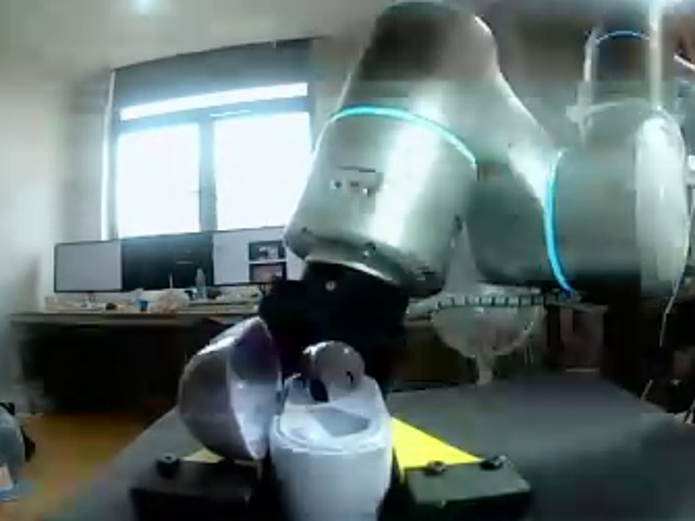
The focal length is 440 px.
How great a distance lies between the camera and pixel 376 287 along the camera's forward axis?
21.9 centimetres

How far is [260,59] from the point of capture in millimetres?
2860

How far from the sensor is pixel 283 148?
294.4cm

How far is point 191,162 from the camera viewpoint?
296.3 centimetres

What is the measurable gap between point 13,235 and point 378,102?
2.903 m

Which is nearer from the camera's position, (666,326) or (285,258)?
(666,326)

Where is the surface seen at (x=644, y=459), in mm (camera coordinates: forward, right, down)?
(331, 300, 200)

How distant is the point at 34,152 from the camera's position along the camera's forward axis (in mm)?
2383

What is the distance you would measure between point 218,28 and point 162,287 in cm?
174.1

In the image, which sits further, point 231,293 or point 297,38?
point 297,38

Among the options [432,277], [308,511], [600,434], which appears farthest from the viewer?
[600,434]

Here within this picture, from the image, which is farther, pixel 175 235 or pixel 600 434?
pixel 175 235

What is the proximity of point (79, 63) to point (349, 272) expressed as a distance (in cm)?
339.9

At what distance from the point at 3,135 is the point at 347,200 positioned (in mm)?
2966

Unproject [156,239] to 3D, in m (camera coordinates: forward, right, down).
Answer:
(2.588, -1.209, -0.131)

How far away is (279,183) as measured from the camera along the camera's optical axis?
2.941 m

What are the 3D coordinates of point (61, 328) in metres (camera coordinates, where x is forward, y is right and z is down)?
(2.561, -1.997, 0.487)

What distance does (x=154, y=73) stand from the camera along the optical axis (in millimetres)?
2886

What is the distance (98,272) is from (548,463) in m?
2.855

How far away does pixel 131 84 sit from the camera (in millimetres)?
2896

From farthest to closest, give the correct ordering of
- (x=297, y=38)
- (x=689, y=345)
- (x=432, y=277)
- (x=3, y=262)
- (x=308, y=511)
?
(x=297, y=38) → (x=3, y=262) → (x=689, y=345) → (x=432, y=277) → (x=308, y=511)

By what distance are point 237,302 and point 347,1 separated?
1.942 metres

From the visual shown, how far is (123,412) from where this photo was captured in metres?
2.512
